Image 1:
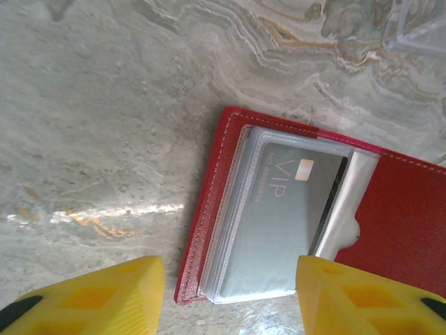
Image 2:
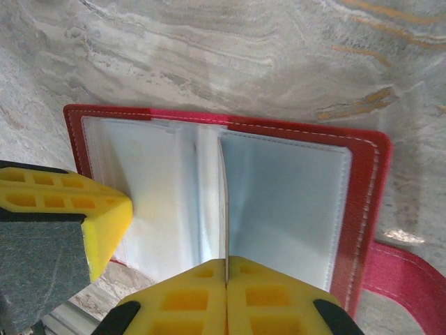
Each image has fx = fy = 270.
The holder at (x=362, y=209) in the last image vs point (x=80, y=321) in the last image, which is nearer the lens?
The holder at (x=362, y=209) in the last image.

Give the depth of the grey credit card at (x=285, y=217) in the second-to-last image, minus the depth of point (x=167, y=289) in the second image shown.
0.071 metres.

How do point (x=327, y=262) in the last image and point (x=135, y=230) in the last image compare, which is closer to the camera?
Point (x=327, y=262) in the last image.

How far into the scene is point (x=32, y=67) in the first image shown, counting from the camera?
Approximately 0.091 metres.

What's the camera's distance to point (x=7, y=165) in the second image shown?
Approximately 0.127 metres.

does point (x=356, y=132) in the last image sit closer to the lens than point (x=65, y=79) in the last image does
Yes.

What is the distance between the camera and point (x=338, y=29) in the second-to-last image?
Approximately 0.132 metres.

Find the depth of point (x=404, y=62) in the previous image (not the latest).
Approximately 0.157 metres.

